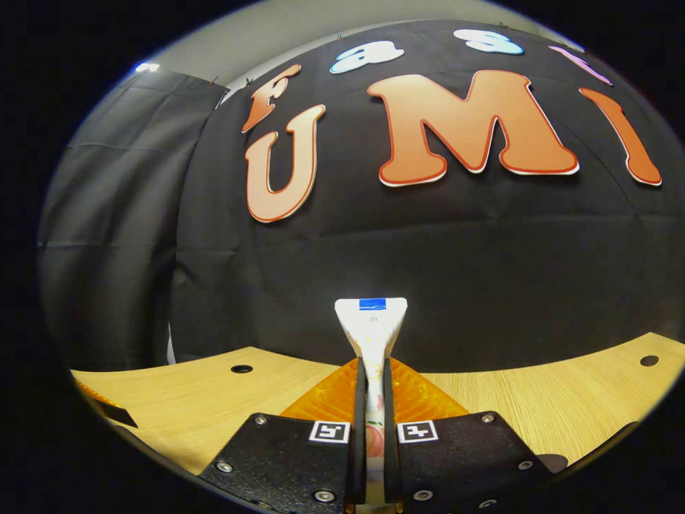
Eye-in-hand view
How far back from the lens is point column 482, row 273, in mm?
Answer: 288mm
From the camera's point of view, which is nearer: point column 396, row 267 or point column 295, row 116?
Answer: Point column 396, row 267
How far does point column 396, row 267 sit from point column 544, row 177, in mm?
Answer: 301mm
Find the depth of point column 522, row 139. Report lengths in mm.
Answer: 228mm
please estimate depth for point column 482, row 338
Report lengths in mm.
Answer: 285mm
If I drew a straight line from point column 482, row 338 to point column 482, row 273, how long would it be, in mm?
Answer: 120mm
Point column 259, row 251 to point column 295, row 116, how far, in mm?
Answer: 414mm
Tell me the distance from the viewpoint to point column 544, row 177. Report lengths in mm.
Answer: 221mm
